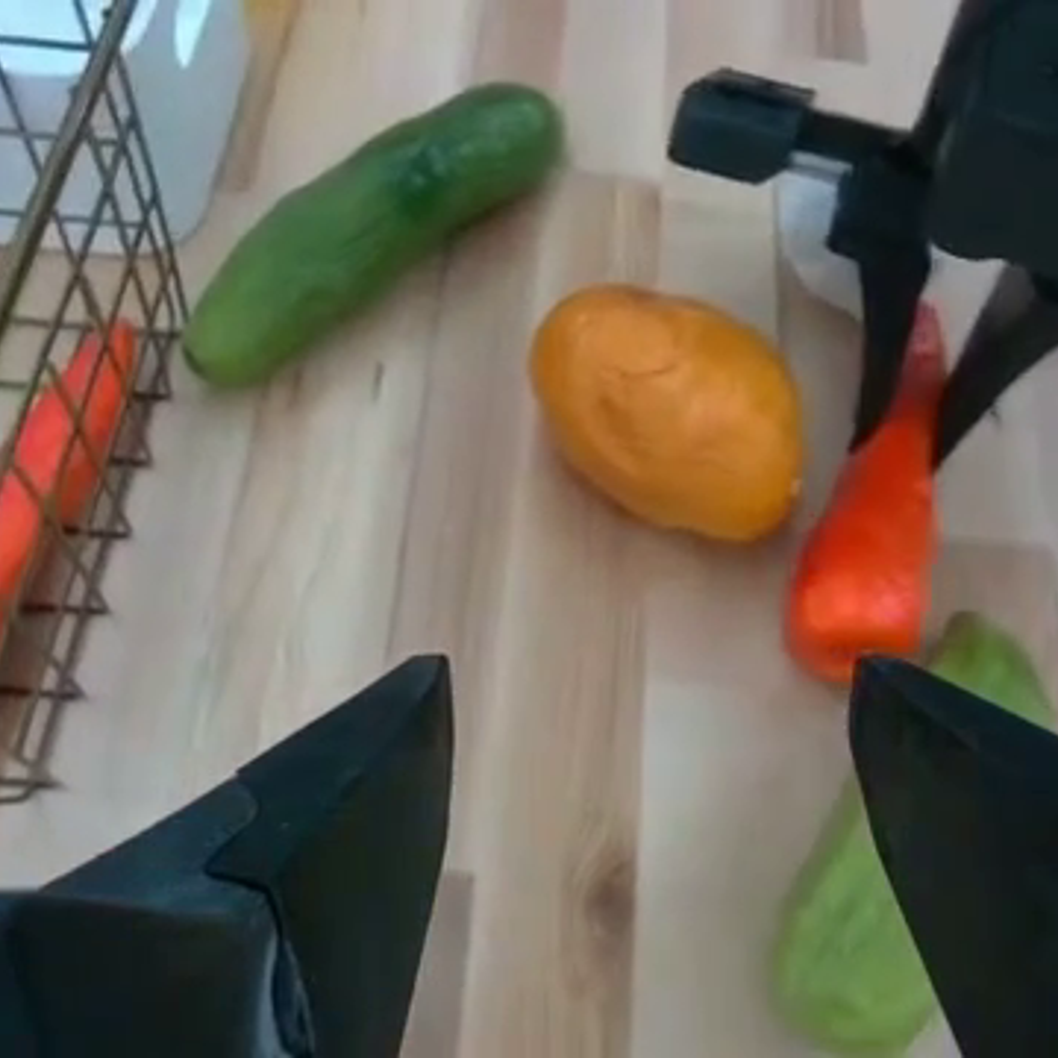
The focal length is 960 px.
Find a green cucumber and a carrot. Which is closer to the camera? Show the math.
Green cucumber: pixel (468, 157), depth ≈ 32.5 cm
Carrot: pixel (865, 562), depth ≈ 26.4 cm
Depths: 26.4 < 32.5
Closer: carrot
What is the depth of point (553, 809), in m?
0.263
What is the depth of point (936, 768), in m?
0.085
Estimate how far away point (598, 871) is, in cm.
25.7
